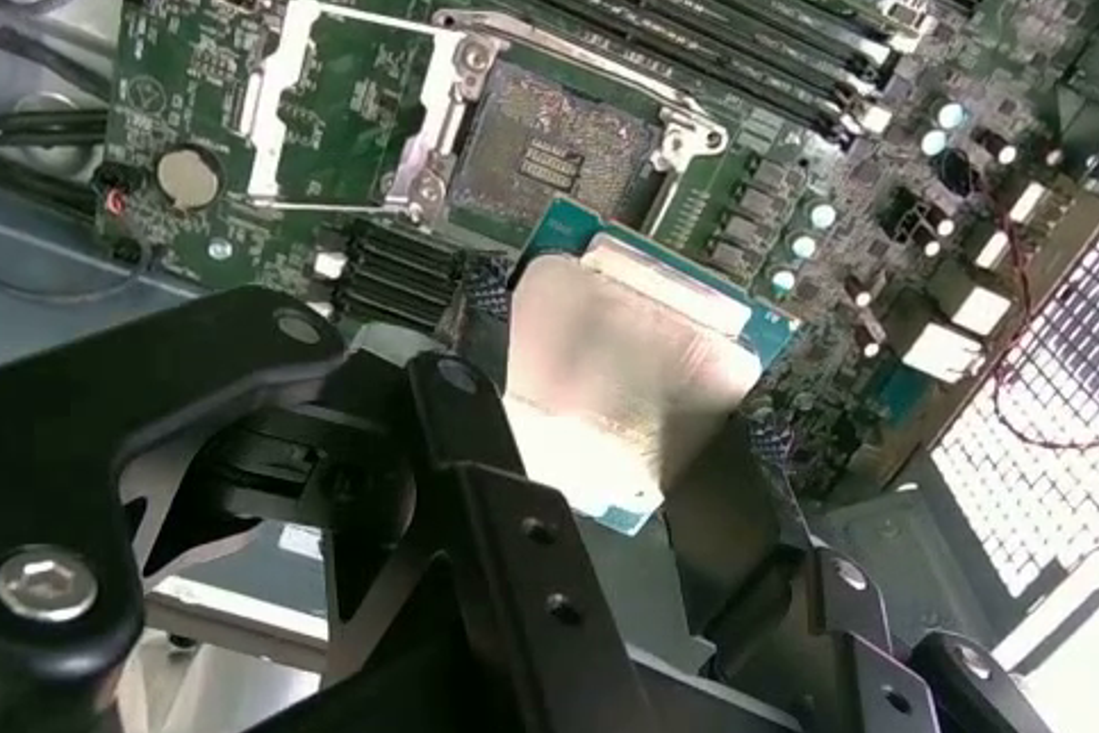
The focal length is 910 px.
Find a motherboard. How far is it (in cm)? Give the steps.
Pixel: (804, 99)
Edges: (105, 201), (1070, 201)
Size in pixels = 1070 - 105 = 965 px
Physical size ≈ 32.1 cm
Distance from the camera = focal length × physical size / size in pixels = 910 × 32.1 / 965 = 30.3 cm
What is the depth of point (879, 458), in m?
0.34
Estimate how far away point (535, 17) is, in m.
0.28
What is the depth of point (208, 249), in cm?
32.4
